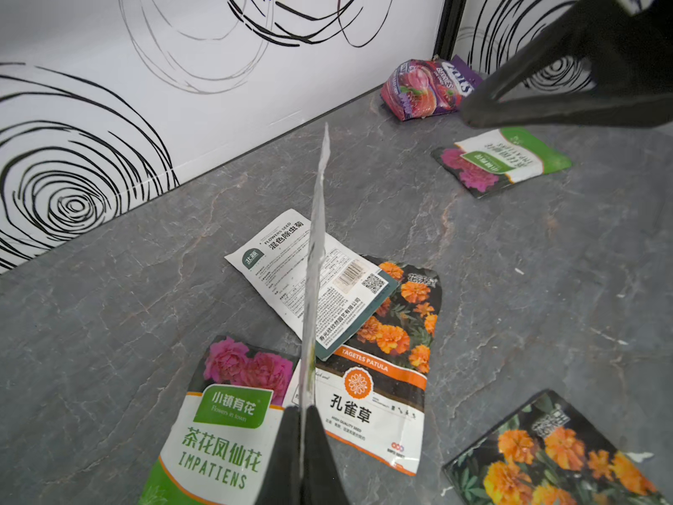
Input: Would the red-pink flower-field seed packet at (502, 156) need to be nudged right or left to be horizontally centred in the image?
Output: left
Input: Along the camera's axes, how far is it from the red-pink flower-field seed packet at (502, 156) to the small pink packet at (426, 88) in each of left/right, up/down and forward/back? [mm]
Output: 69 millimetres to the left, 131 millimetres up and 78 millimetres forward
